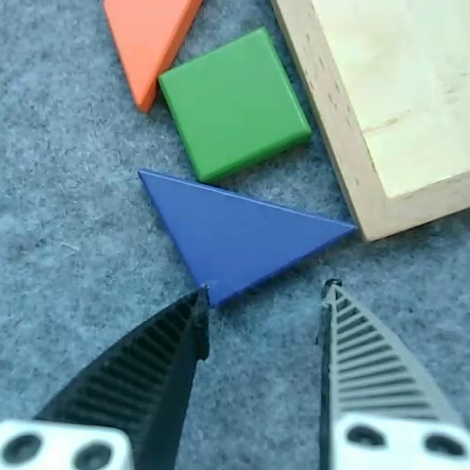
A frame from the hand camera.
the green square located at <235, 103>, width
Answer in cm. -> 3.5 centimetres
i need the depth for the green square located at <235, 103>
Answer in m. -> 0.126 metres
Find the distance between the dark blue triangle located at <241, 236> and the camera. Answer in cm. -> 12.3 centimetres
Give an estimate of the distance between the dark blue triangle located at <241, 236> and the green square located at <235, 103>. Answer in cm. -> 3.8 centimetres
